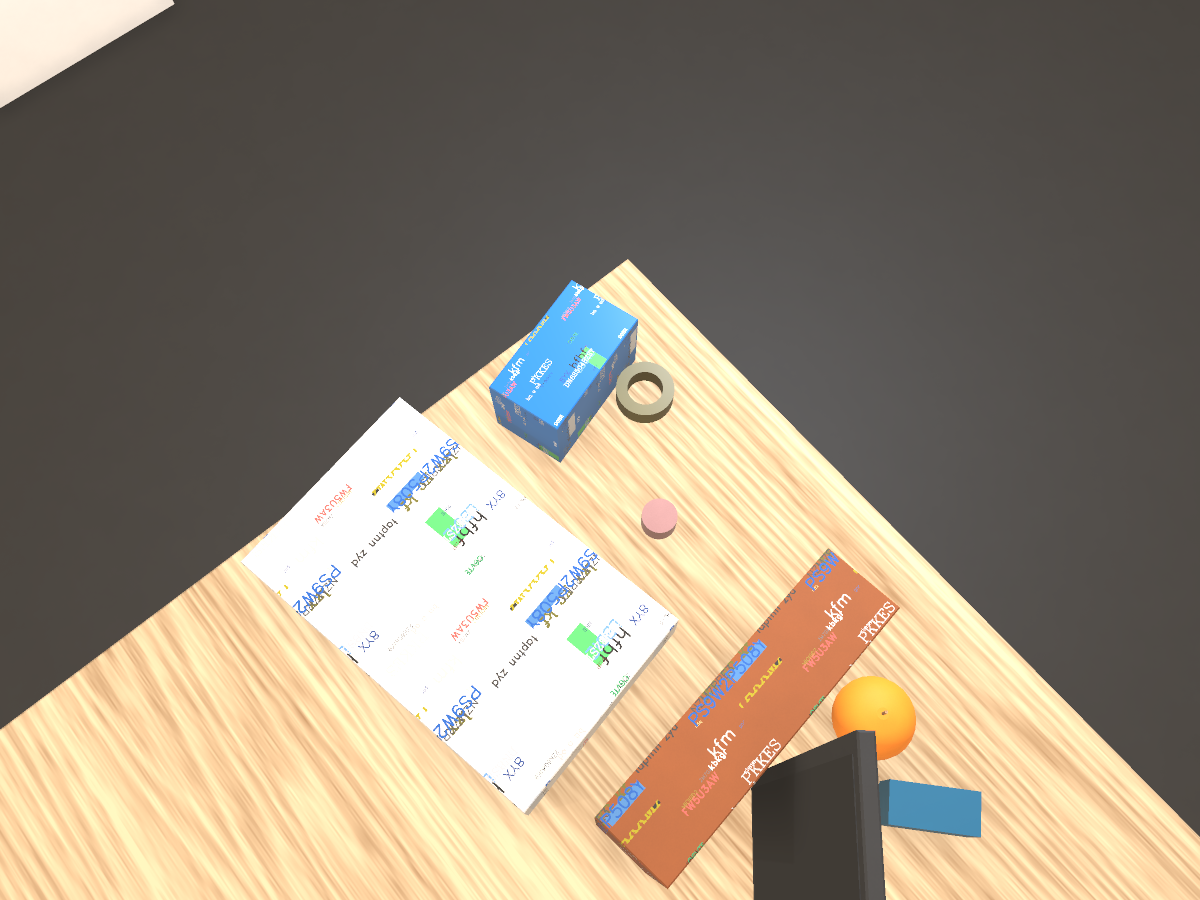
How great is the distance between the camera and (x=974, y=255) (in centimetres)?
176.6

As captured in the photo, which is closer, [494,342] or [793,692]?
[793,692]

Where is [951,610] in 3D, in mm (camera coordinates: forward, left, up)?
(880, -298, -136)

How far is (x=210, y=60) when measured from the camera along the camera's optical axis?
191.1 cm

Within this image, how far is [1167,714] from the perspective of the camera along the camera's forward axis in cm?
149.9

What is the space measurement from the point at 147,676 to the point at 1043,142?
66.59 inches

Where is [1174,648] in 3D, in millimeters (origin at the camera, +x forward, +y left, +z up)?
(1532, -846, -292)

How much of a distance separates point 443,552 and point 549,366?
177 millimetres

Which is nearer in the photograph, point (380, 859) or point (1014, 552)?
point (380, 859)

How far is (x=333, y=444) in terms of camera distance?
1646 mm

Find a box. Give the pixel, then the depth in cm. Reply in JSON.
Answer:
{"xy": [564, 370], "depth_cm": 87.0}

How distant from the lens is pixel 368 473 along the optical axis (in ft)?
2.840

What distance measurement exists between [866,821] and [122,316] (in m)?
1.628

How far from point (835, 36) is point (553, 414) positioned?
1387 millimetres

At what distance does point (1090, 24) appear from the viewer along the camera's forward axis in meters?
1.940

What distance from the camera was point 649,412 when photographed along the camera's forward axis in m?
0.924

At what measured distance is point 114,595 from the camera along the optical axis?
1.561 m
